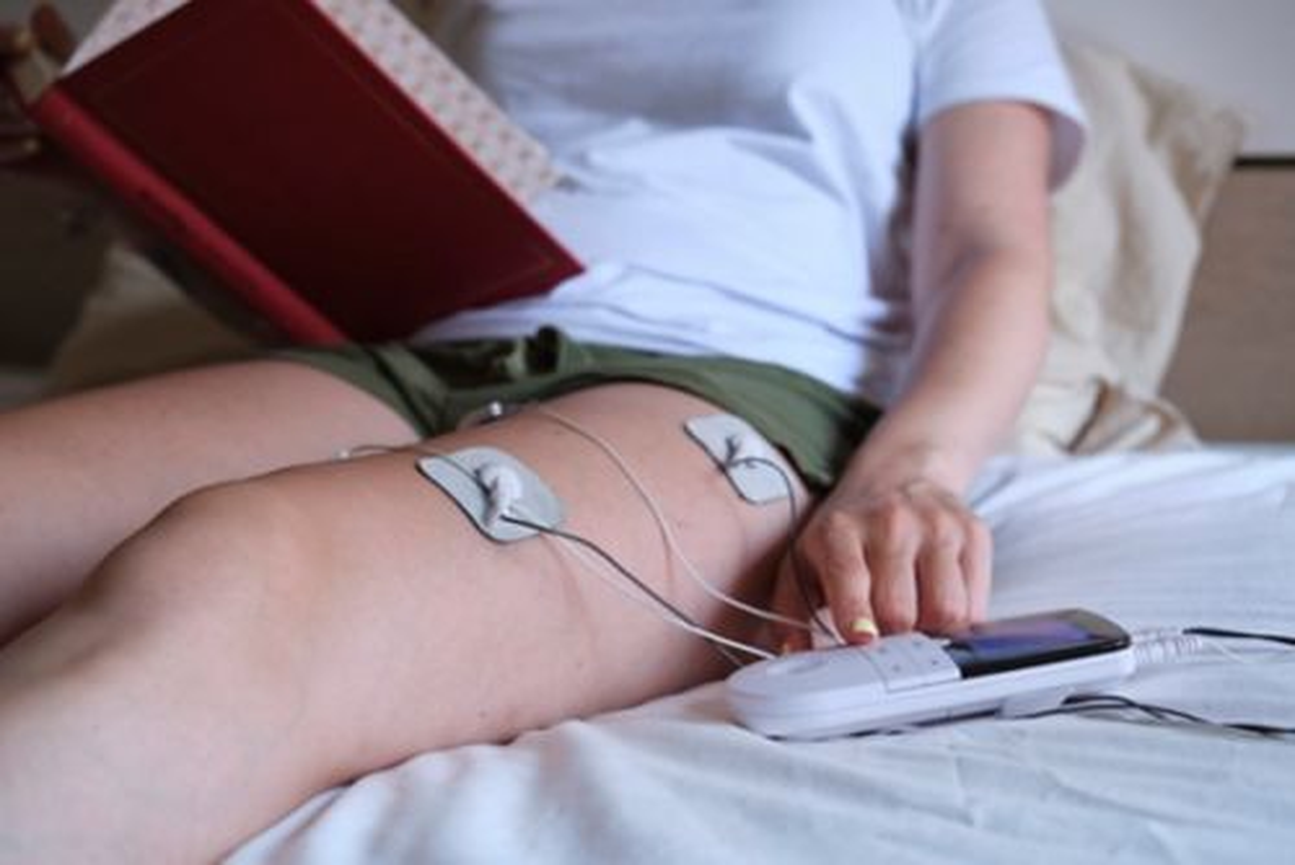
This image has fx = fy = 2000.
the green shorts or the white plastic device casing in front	The white plastic device casing.
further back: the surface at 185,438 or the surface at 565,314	The surface at 565,314.
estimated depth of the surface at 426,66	97 cm.
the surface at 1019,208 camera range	101 cm.
